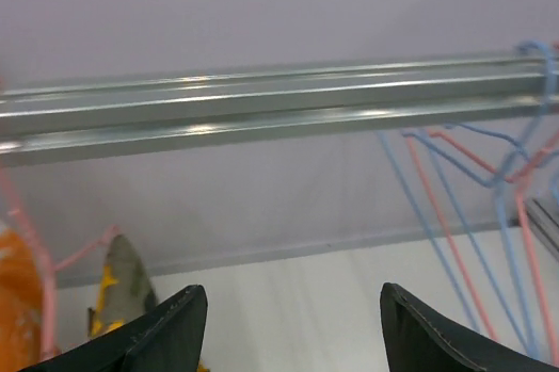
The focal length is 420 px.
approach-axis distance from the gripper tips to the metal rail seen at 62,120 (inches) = 3.6
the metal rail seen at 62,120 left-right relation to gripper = left
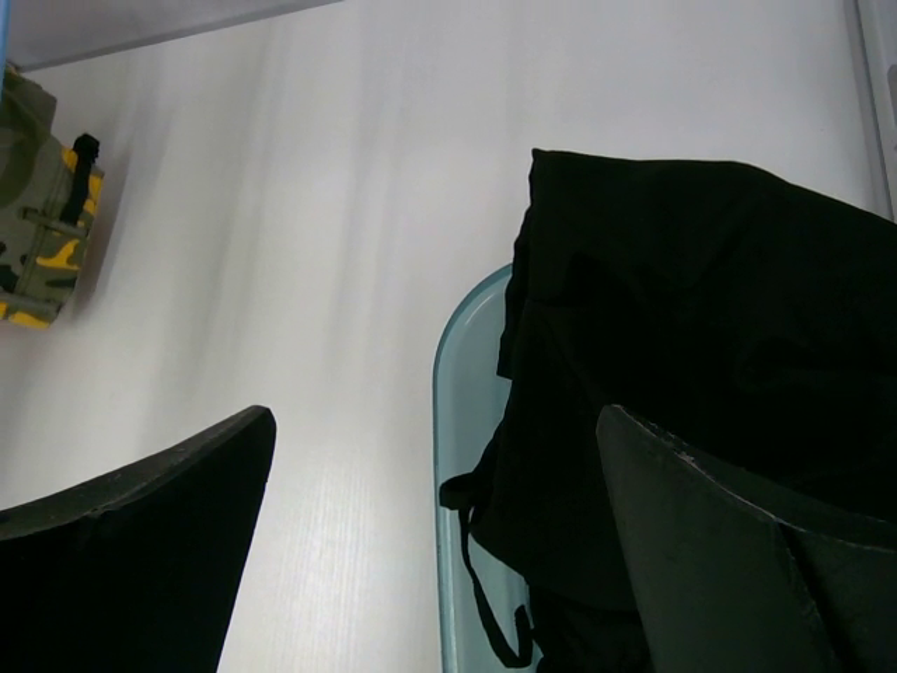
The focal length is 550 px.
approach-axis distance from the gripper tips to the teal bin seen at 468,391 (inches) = 4.9
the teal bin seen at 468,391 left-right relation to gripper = right
